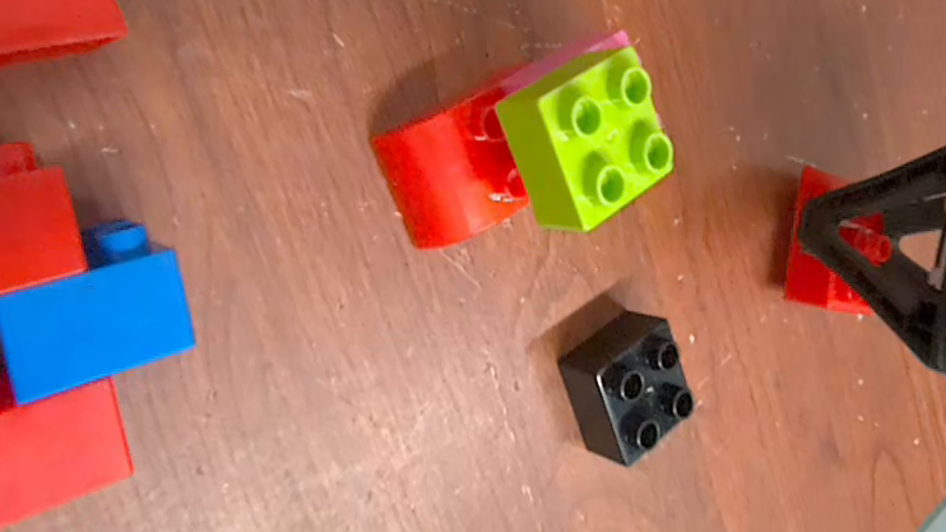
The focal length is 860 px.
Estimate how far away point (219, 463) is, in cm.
20.7
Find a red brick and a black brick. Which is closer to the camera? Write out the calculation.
Red brick: pixel (817, 288), depth ≈ 32.6 cm
Black brick: pixel (630, 383), depth ≈ 25.9 cm
Compare the depths: 25.9 < 32.6
Closer to the camera: black brick
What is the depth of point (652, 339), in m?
0.264
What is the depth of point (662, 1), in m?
0.292
